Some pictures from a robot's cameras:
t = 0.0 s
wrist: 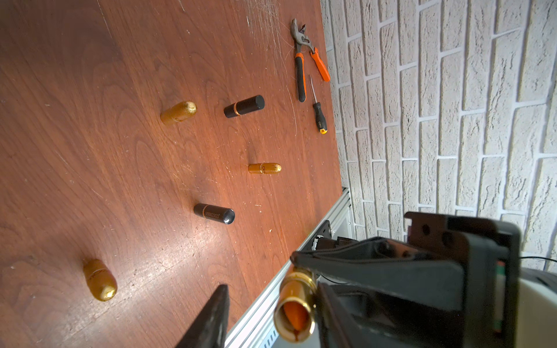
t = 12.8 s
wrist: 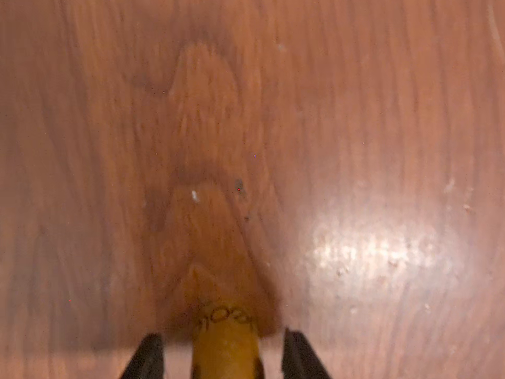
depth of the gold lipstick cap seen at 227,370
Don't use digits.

Eight centimetres.

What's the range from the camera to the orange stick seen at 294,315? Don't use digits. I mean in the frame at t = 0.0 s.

Nine centimetres.

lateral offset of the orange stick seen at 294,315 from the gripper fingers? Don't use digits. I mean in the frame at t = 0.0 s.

One centimetre right.

